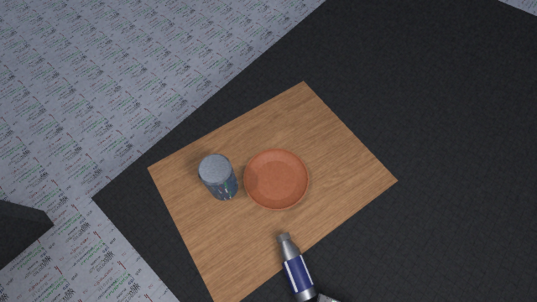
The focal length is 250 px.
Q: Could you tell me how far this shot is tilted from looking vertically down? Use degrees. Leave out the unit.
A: 25
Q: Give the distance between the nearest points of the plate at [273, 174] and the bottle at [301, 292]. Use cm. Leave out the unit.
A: 4.8
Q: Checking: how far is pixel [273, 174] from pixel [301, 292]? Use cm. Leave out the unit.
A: 25.3
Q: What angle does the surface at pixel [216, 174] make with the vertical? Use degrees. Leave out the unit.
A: 90
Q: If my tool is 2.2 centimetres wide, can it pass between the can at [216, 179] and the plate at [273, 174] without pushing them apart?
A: No
